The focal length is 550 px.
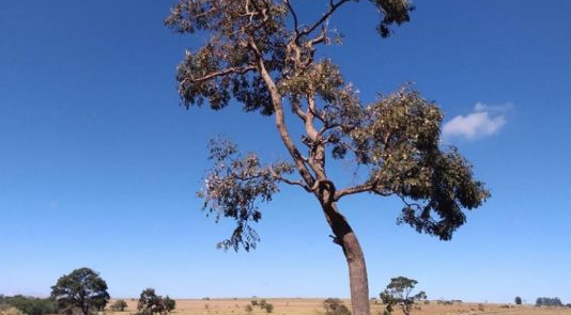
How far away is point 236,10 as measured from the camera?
18303 mm

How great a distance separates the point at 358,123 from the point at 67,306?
71.2m

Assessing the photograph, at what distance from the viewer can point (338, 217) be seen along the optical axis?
603 inches

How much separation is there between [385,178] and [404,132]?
4.59ft

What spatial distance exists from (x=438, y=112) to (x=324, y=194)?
3.74 meters

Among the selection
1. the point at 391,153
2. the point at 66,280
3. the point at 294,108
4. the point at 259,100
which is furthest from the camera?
the point at 66,280

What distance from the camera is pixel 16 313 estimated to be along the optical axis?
3668cm

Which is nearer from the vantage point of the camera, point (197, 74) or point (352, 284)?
point (352, 284)

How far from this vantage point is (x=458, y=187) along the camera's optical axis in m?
15.4

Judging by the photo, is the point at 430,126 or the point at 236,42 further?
the point at 236,42

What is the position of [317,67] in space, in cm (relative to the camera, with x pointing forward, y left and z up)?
(1585, -90, 256)

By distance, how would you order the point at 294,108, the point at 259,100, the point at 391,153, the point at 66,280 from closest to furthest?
the point at 391,153, the point at 294,108, the point at 259,100, the point at 66,280

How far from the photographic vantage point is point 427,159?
48.2 feet

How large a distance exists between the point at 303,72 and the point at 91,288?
228ft

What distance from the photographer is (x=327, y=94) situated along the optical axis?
15.8 metres

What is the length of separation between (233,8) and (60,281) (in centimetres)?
6723

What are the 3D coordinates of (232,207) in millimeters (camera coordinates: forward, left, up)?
(16896, 1621, -1536)

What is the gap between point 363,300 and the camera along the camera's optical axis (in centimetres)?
1454

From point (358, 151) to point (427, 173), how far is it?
87.0 inches

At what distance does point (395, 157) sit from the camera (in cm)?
1392

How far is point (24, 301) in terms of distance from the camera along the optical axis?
251 ft

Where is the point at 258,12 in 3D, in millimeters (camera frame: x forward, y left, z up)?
(17923, 884, 4709)

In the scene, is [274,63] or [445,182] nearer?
[445,182]
